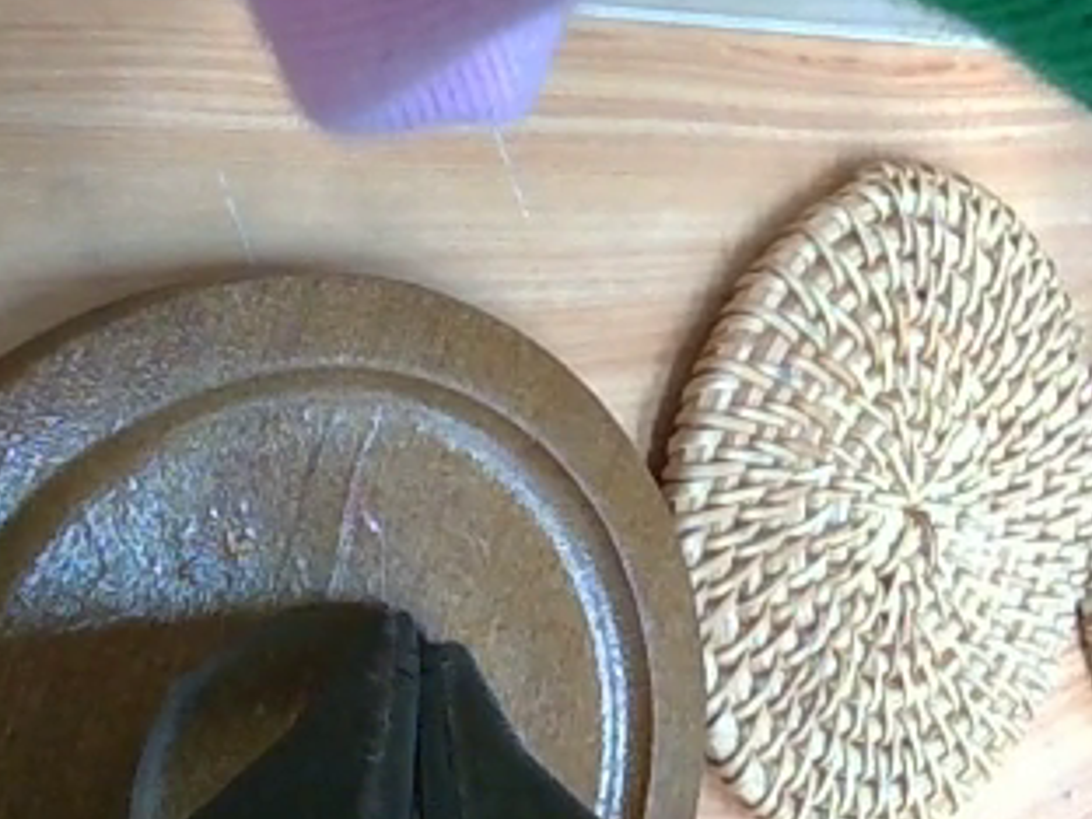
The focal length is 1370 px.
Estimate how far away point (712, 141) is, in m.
0.176
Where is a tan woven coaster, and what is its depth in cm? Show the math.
Location: (883, 491)
Opposite edges: (838, 195), (943, 816)
Size in pixels = sqrt((943 - 838)**2 + (816 - 195)**2) = 630 px
Actual size ~ 9.5 cm
Distance from the camera = focal length * actual size / size in pixels = 1370 * 9.5 / 630 = 20.7 cm
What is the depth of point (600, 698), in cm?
16.1
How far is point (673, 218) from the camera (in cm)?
17.4
